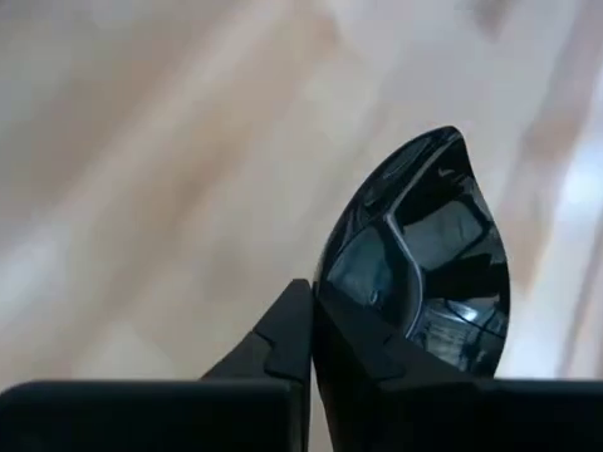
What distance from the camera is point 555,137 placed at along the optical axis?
28.5 cm

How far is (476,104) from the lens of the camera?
0.865 ft

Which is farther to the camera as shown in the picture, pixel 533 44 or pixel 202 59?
pixel 533 44

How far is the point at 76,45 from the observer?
0.177 metres

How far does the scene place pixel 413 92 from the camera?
246 millimetres

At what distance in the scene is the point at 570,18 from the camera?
0.324 metres

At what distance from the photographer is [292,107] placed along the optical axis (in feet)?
0.696

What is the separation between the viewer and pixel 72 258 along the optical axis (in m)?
0.156

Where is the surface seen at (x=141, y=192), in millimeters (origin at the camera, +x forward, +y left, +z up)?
(173, 70, 14)

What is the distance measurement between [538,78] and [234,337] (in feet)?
0.893

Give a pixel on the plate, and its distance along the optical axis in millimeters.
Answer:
[422, 256], 131 millimeters

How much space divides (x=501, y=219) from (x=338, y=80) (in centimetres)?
12.6

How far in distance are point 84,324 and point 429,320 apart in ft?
0.417

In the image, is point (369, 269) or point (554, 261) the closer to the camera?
point (369, 269)

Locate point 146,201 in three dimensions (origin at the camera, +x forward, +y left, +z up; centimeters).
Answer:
(17.3, 6.8, 1.1)

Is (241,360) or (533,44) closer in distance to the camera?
(241,360)

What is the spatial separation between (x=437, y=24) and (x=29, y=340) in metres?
0.285

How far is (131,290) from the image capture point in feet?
0.532
